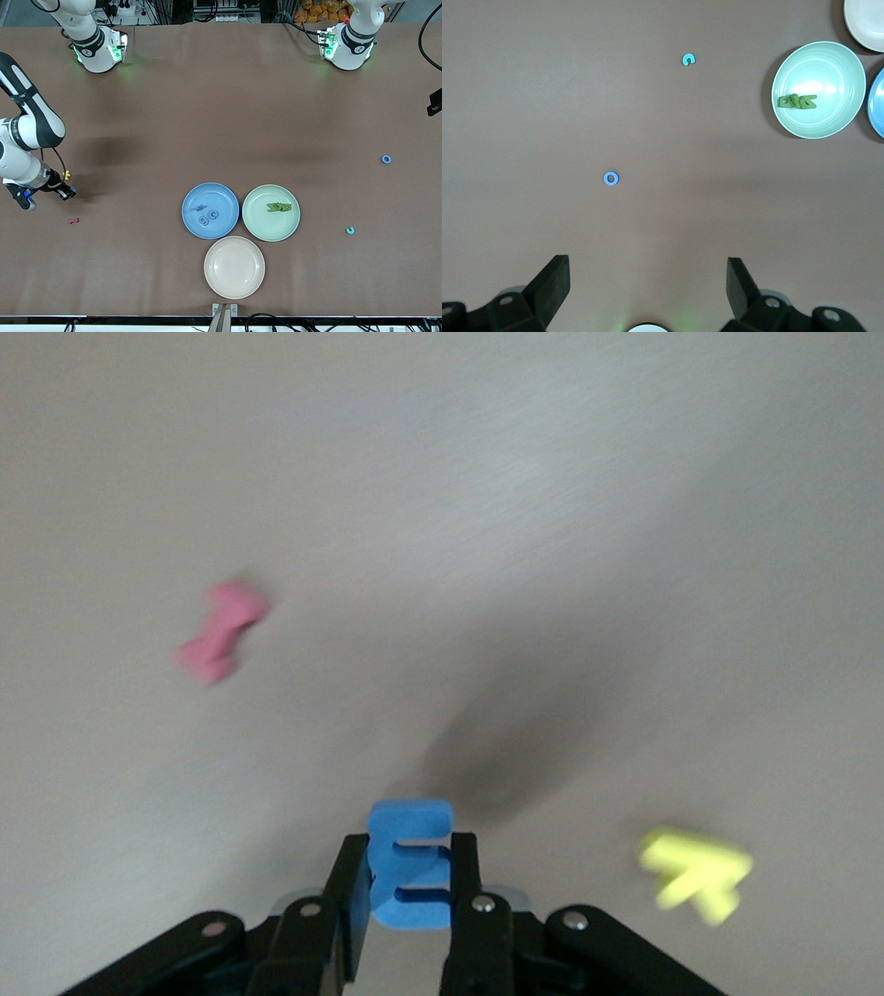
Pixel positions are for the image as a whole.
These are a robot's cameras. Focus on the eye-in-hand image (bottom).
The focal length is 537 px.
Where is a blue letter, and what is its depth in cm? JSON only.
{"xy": [408, 865], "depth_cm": 14.6}
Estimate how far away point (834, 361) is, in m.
0.156
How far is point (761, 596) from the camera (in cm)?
16.5
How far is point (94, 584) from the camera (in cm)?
17.5
